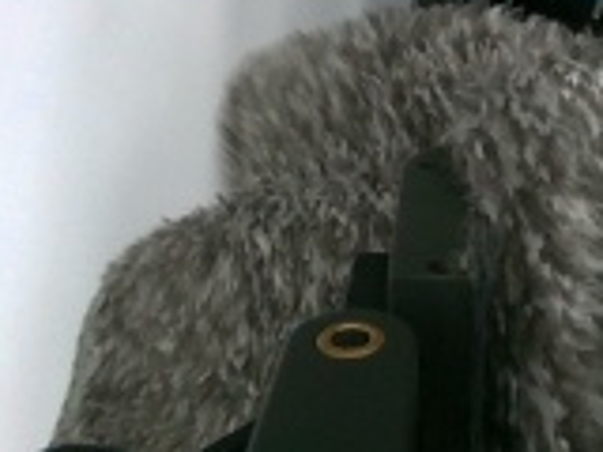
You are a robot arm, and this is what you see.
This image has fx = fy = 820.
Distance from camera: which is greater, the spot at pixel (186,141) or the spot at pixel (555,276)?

the spot at pixel (186,141)

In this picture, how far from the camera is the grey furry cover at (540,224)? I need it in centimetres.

8.3 centimeters

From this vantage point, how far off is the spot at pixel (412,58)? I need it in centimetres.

10.8 centimeters

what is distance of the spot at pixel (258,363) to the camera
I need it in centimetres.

11.4 centimeters

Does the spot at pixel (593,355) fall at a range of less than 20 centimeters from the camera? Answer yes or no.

yes

